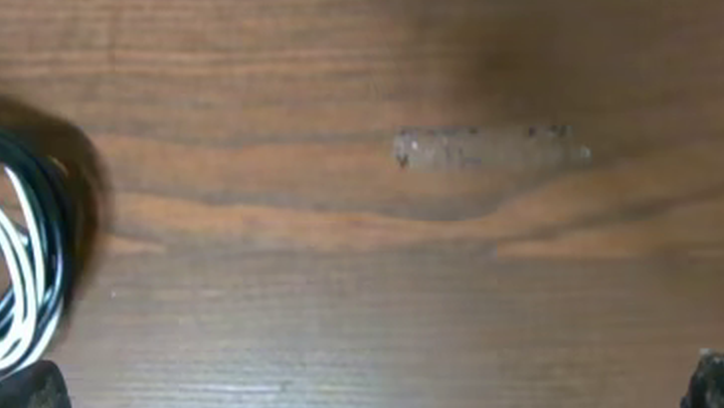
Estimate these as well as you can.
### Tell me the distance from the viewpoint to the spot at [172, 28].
0.288 m

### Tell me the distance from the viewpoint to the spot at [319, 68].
0.281 m

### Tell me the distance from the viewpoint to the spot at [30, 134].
0.288 m

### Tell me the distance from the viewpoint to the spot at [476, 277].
0.267 m

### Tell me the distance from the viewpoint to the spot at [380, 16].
0.281 m

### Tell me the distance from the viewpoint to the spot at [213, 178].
0.279 m

